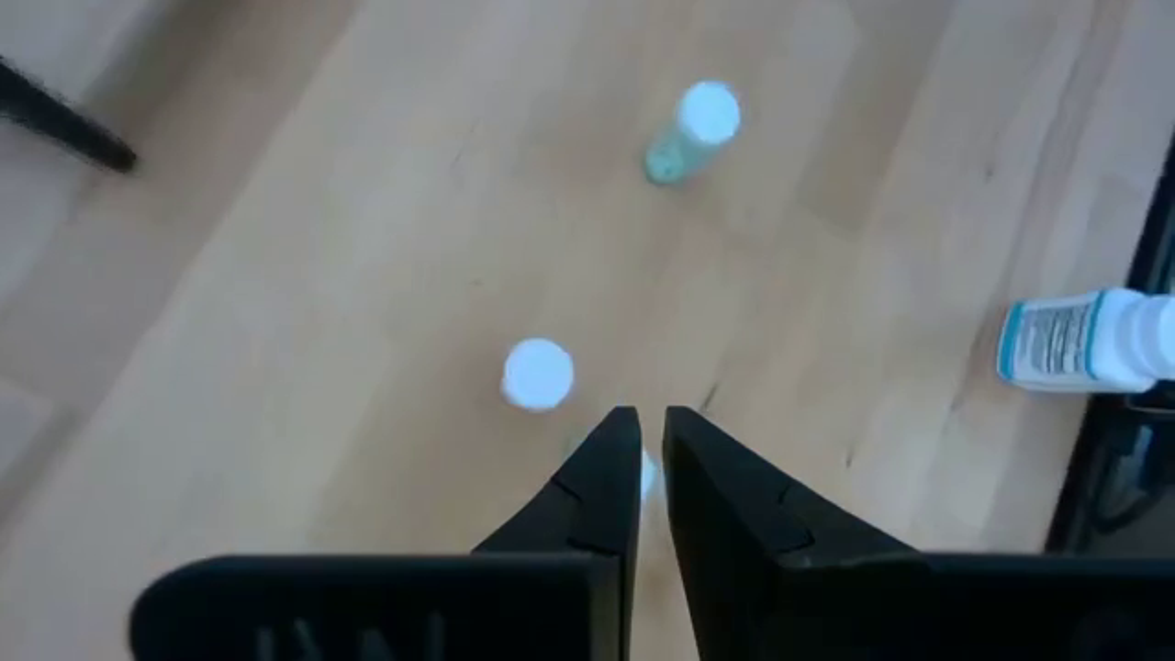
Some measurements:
Input: After mirroring the image horizontally, which of the two has the larger x coordinate, the white cap seen at <540, 369> or the bottle seen at <1087, 342>?
Output: the white cap
Input: To push the white cap seen at <540, 369> away from the bottle seen at <1087, 342>, should I put my hand on the right or left side of the white cap seen at <540, 369>, as seen from the camera?
Output: right
